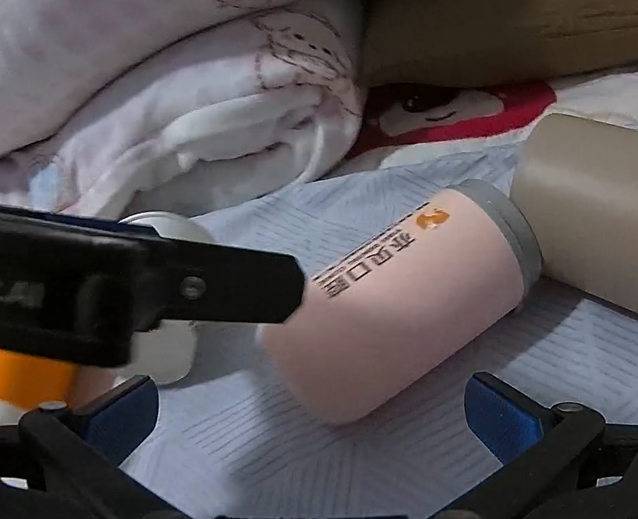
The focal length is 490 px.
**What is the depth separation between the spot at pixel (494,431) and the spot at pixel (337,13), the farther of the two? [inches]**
12.2 inches

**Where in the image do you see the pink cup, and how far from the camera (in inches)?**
(403,305), 7.2 inches

